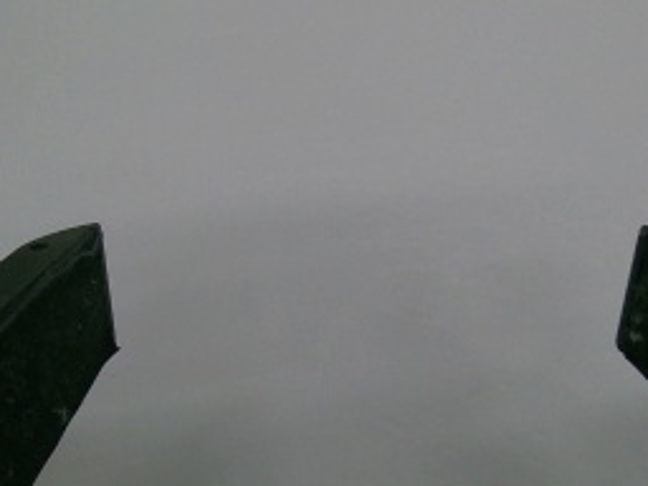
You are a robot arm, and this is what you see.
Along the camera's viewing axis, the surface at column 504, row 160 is 196mm out.
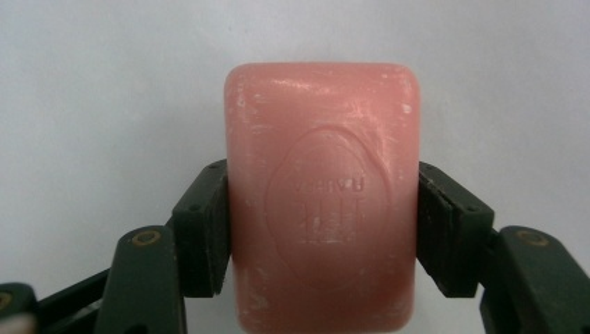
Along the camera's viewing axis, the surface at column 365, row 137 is 79mm out.
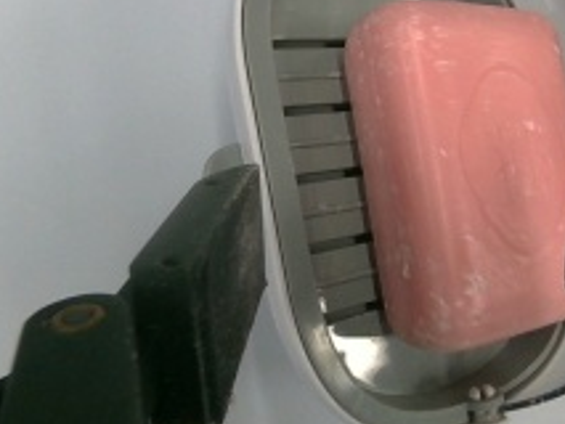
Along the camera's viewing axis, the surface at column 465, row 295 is 125mm out.
